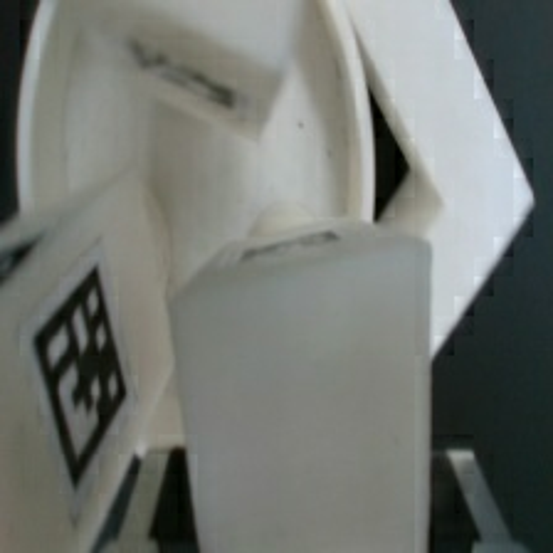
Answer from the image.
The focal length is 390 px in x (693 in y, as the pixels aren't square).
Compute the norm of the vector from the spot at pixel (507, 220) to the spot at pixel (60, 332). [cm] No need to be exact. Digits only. 13
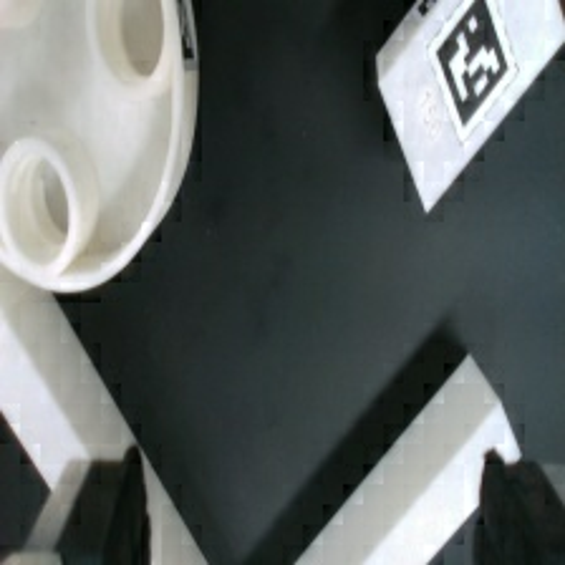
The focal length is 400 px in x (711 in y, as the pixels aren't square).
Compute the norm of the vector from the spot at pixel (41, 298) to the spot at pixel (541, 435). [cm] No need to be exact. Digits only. 26
